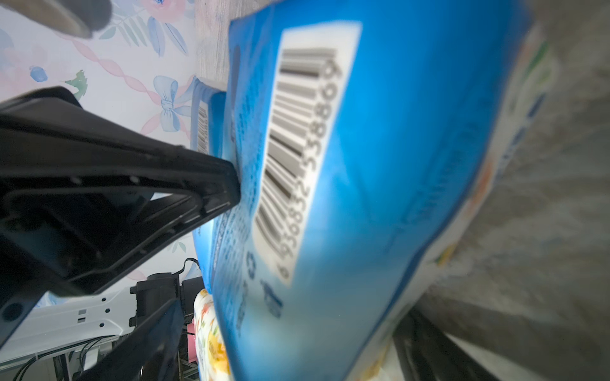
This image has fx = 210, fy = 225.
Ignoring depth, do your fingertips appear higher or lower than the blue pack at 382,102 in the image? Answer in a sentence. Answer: The fingertips are lower in the image.
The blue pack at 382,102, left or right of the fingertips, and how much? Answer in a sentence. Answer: The left/right gap between the gripper fingers and the blue pack at 382,102 measures 1.8 cm to the right.
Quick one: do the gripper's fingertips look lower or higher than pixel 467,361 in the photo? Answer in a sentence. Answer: The gripper's fingertips are higher in the photo.
